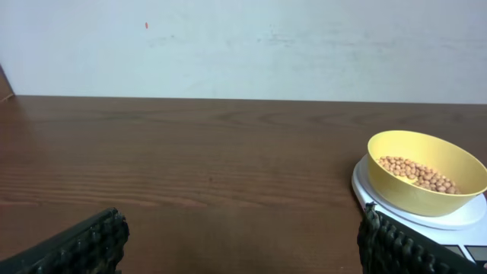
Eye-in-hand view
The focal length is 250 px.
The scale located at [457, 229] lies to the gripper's right.
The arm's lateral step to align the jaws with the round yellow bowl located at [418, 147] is 22.8 cm right.
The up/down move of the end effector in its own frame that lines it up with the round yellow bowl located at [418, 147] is 8.1 cm down.
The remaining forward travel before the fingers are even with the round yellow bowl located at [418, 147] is 21.3 cm.
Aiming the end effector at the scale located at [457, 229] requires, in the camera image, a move down.
